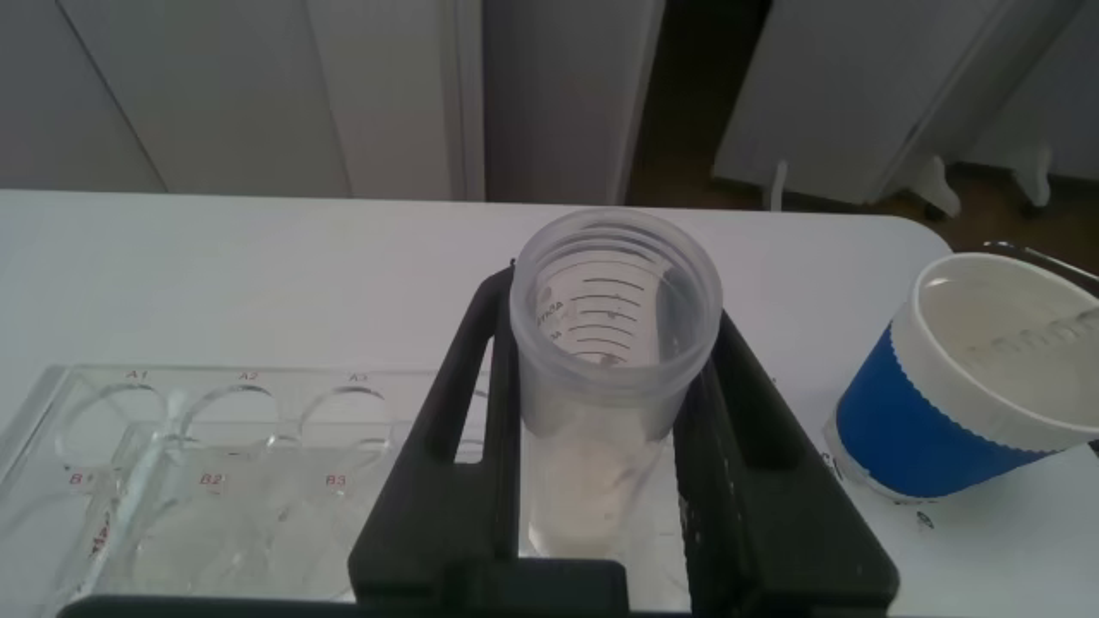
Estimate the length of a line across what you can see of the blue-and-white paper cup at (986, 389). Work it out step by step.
Real size ≈ 9.9 cm
Edge pixels: (919, 497), (1058, 276)
Apparent size = sqrt((1058 - 919)^2 + (497 - 276)^2) = 261 px
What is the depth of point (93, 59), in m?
0.980
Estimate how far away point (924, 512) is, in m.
0.239
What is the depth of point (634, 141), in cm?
97.6
